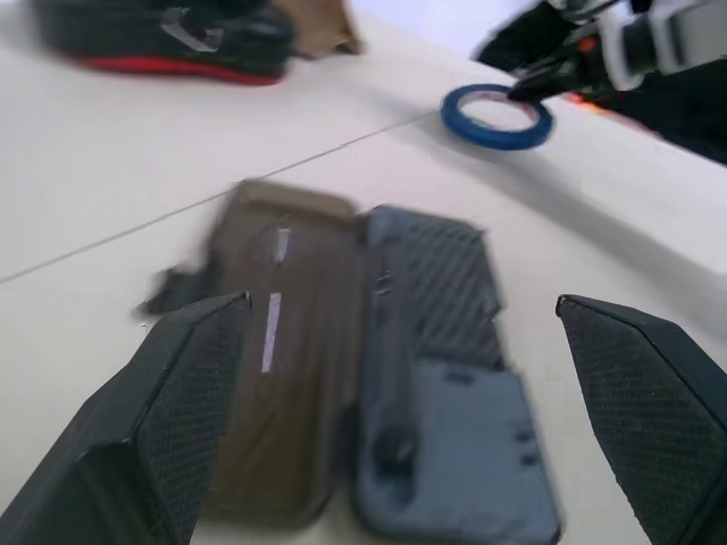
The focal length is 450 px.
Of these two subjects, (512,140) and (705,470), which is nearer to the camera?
(705,470)

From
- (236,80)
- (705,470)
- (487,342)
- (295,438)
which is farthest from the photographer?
(236,80)

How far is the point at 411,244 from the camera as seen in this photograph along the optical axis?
27.2 centimetres

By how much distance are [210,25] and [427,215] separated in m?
0.256

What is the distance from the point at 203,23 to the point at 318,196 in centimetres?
20.6

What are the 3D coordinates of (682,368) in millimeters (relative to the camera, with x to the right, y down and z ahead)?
(48, 14, 66)

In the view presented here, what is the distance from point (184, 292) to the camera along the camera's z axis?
223mm

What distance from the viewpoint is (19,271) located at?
8.44 inches

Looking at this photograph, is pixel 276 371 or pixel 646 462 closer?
pixel 646 462

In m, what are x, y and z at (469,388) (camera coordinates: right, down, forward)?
(0.048, 0.052, 0.204)

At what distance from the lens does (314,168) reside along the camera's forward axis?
0.343 m

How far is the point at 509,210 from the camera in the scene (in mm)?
362

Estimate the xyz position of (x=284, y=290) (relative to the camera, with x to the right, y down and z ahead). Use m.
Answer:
(-0.041, 0.008, 0.232)

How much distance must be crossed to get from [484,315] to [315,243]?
0.343 ft

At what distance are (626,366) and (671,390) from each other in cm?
1.1

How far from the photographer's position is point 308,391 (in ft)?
0.626

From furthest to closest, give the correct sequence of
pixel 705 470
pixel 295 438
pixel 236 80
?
pixel 236 80, pixel 295 438, pixel 705 470

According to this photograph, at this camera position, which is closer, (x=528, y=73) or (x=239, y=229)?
(x=239, y=229)

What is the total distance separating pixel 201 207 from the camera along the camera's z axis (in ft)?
0.919

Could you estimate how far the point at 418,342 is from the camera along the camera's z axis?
21.7 cm

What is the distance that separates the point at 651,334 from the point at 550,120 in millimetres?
431

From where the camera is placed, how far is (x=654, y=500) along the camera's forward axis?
2.69 inches

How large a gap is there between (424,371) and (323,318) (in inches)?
2.18
